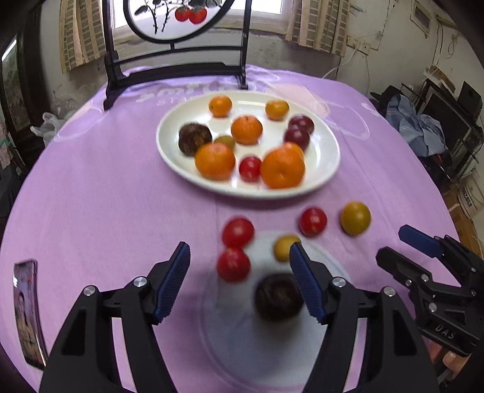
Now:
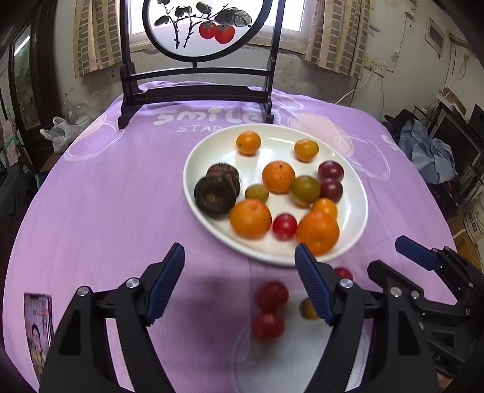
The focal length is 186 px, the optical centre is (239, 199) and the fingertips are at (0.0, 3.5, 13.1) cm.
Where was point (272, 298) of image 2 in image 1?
[237, 233]
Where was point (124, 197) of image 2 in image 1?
[107, 162]
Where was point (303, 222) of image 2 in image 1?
[266, 159]
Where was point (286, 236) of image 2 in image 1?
[251, 176]
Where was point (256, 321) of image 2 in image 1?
[221, 259]
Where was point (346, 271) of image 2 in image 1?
[319, 211]
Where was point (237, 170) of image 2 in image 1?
[208, 128]
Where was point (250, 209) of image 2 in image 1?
[213, 151]
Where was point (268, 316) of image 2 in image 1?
[231, 250]
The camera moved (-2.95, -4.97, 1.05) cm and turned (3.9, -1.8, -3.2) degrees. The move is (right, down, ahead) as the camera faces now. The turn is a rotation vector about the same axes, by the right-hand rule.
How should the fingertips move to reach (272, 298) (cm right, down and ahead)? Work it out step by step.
In image 1: (237, 233)
Lens distortion: too large to triangulate
Depth ~ 14.9 cm
Right of the camera ~ 3.0 cm
Down from the camera ~ 9.0 cm
From the fingertips = (right, down, depth) - fingertips = (3.0, 9.0, 14.9) - (0.0, 3.5, 13.1) = (3.0, 5.5, 1.8) cm
Between the fingers? no
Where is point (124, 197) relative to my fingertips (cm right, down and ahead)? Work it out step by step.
In image 1: (107, 162)
Lens distortion: too large to triangulate
Depth ~ 22.7 cm
Right of the camera ~ -16.2 cm
Down from the camera ~ -0.2 cm
From the fingertips = (right, down, depth) - fingertips = (-16.2, -0.2, 22.7) - (0.0, 3.5, 13.1) = (-16.2, -3.7, 9.6) cm
Between the fingers? no
